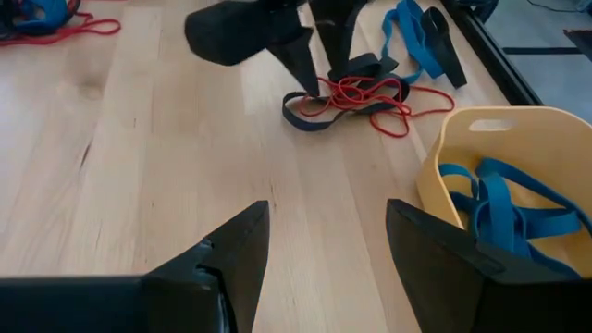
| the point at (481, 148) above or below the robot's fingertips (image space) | Above. |
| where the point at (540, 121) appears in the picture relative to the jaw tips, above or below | Above. |
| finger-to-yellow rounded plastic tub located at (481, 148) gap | 25.2 cm. |
